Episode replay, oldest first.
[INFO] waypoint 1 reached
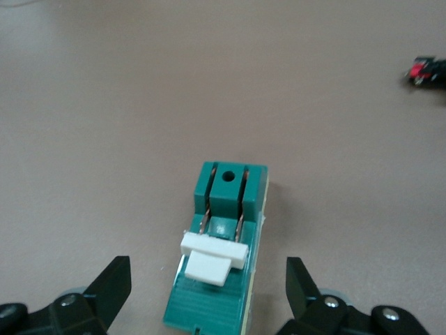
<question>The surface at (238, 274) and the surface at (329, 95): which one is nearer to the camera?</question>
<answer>The surface at (238, 274).</answer>
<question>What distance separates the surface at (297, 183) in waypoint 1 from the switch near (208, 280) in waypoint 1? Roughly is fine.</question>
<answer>About 5 inches.</answer>
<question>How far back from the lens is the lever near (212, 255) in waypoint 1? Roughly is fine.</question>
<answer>About 6 inches.</answer>
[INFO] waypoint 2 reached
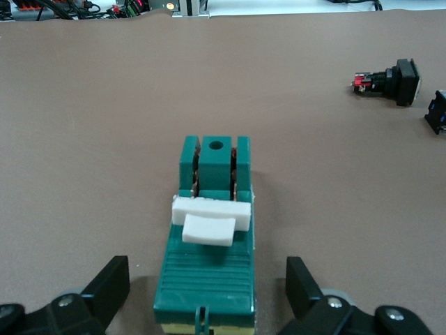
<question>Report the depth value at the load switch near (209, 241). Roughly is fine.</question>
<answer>About 5 inches.</answer>
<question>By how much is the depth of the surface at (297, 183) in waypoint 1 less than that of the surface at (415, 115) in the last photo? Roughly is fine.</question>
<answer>2 inches.</answer>
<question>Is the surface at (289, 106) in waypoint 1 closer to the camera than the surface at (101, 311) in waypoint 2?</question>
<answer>No.</answer>
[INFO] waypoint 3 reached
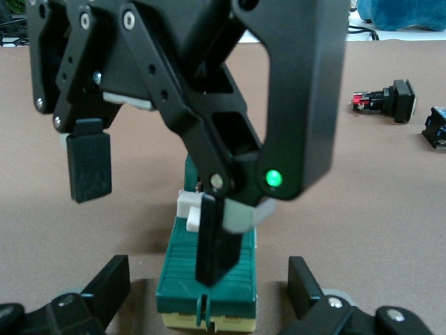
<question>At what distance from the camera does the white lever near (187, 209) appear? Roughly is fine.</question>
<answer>About 5 inches.</answer>
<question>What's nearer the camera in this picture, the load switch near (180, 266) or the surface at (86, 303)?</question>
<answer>The surface at (86, 303).</answer>
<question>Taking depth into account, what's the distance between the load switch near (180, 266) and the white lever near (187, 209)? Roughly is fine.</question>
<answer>About 1 inch.</answer>
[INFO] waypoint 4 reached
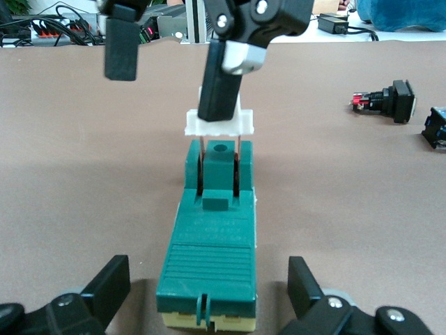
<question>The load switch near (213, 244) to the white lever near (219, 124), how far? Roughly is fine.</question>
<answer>About 3 inches.</answer>
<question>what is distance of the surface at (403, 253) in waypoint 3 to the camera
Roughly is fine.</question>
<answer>About 7 inches.</answer>
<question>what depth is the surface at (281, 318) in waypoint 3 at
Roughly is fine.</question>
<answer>About 5 inches.</answer>
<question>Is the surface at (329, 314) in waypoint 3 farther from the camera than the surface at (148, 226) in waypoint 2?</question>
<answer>No.</answer>
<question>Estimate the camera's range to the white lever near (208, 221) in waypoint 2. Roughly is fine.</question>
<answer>About 5 inches.</answer>
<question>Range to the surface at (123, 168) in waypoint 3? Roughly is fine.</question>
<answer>About 9 inches.</answer>
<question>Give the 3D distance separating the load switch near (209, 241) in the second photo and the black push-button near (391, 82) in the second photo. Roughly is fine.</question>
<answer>About 11 inches.</answer>
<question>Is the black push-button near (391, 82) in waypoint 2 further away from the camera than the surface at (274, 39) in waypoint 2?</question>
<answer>No.</answer>
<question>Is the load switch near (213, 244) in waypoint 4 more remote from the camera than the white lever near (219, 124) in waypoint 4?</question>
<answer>No.</answer>
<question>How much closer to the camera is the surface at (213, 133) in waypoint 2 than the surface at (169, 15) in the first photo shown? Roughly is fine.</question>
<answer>7 inches.</answer>
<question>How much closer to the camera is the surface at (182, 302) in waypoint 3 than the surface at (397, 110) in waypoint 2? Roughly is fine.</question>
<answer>7 inches.</answer>
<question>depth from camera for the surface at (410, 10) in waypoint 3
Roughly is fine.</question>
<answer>About 28 inches.</answer>
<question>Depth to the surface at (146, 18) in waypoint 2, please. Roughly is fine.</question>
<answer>About 23 inches.</answer>
